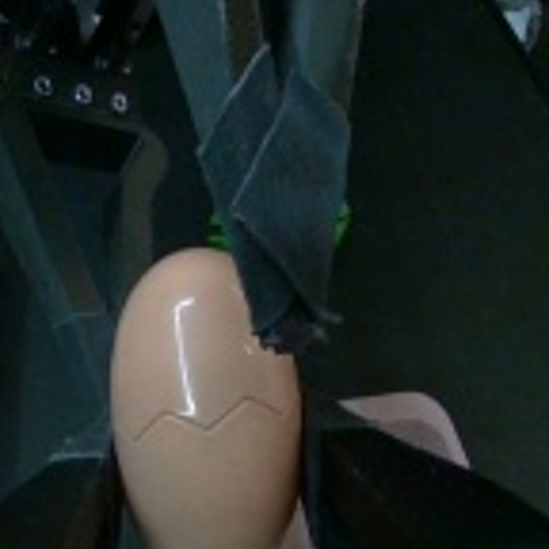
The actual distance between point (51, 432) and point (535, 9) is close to 69 centimetres.
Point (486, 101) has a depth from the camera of 45 centimetres.
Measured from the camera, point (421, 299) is 36 centimetres away.
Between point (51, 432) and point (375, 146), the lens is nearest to point (51, 432).
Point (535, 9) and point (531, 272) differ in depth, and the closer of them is point (531, 272).
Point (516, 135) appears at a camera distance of 43 centimetres.
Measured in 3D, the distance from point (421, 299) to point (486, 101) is 15 centimetres.
